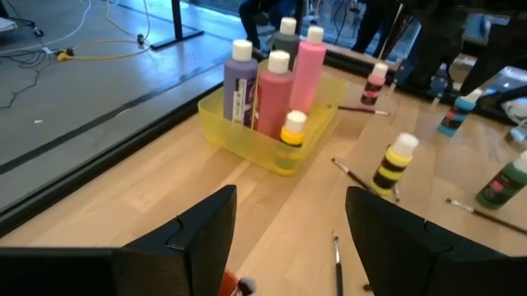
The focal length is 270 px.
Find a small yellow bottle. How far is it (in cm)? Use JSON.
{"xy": [398, 155], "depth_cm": 36.3}
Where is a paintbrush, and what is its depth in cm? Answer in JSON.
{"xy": [454, 202], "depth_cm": 41.0}
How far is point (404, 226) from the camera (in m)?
0.070
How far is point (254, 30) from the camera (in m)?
2.769
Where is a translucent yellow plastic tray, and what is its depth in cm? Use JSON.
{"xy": [281, 157], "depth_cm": 38.7}
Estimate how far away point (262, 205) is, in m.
0.368
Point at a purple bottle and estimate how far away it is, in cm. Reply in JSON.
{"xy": [240, 73], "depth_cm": 37.6}
